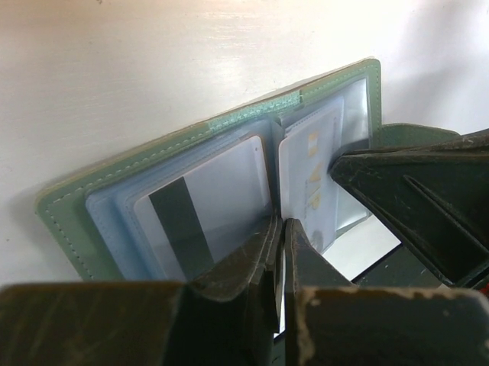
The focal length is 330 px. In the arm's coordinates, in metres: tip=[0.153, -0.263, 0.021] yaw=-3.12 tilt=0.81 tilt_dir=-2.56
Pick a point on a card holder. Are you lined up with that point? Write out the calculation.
Card holder: at (84, 211)
Where the gripper would land if lowered straight down: (266, 211)
Gap right in the picture ≈ -0.070 m
Gap up in the picture ≈ 0.030 m
Picture right, in the arm's axes = (cos(yaw), sin(yaw)) = (cos(-3.12), sin(-3.12)) = (-1.000, -0.022)
Picture up, in the arm's axes = (-sin(yaw), cos(yaw)) = (0.022, -1.000)
Move = gap right · picture right + gap up · picture up = -0.070 · (-1.000, -0.022) + 0.030 · (0.022, -1.000) = (0.071, -0.028) m
Target = tip + move = (0.153, -0.263) + (0.071, -0.028) = (0.224, -0.291) m
Length of the move = √(0.071² + (-0.028)²) = 0.076 m
Lined up (within 0.02 m)? 0.076 ≥ 0.02, so no
